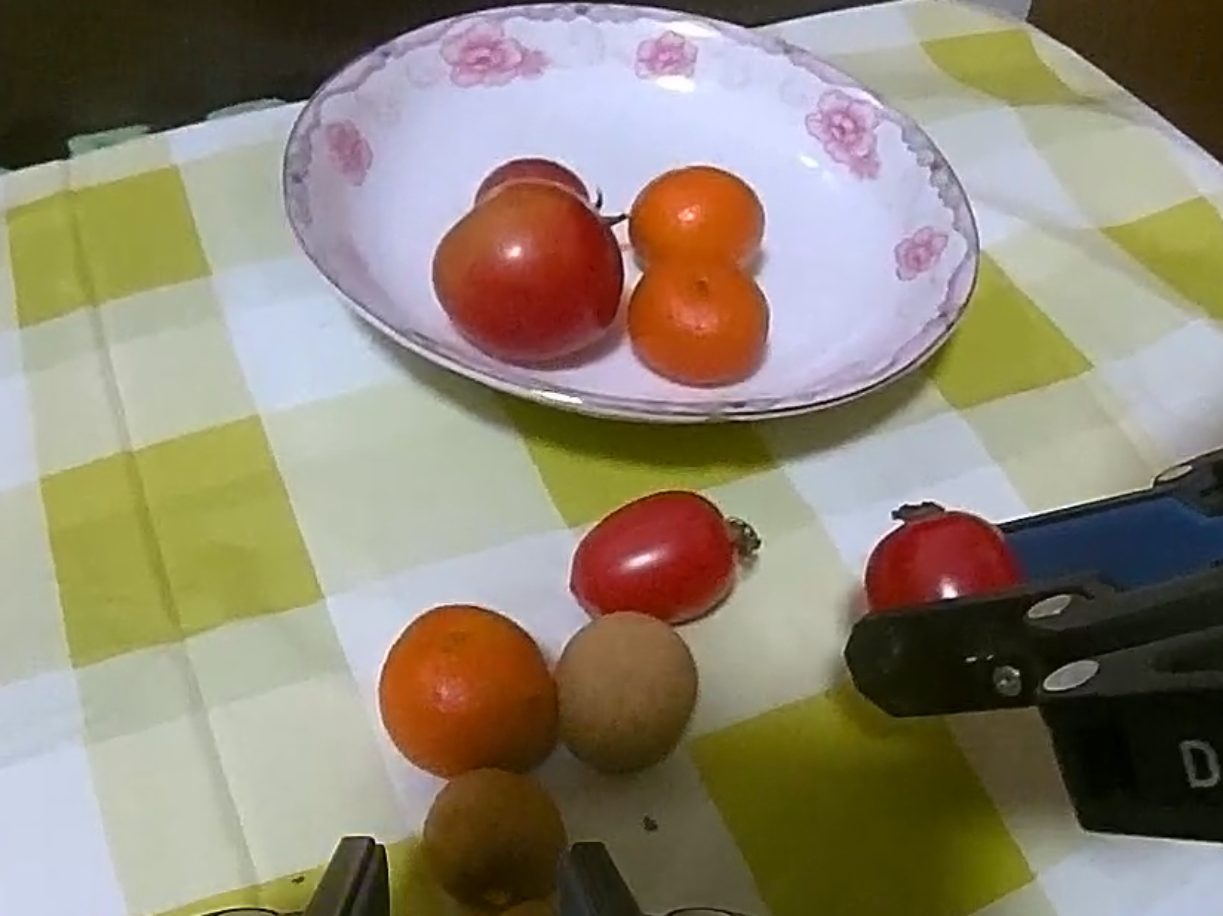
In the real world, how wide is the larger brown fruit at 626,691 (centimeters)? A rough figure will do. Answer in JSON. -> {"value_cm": 3}
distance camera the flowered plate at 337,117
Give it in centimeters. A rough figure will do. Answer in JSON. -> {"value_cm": 29}
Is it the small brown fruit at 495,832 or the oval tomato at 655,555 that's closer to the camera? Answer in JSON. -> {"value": "small brown fruit"}
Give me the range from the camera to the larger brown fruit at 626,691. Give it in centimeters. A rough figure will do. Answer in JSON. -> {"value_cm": 20}
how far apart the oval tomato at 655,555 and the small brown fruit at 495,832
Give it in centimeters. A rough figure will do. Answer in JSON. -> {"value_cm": 7}
